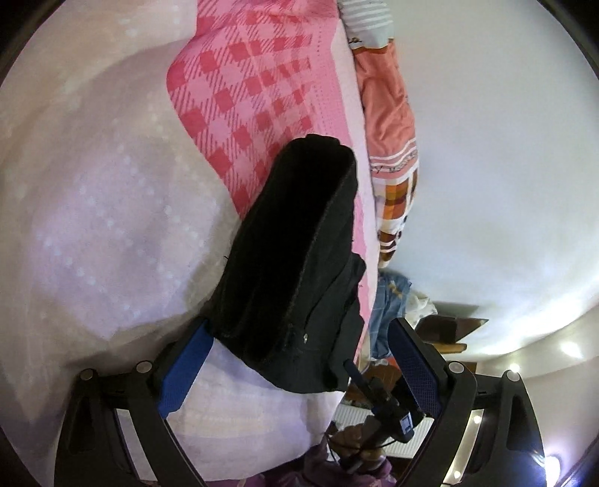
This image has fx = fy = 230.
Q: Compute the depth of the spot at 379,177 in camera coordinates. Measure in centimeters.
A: 56.8
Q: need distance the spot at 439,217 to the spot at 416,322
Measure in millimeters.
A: 877
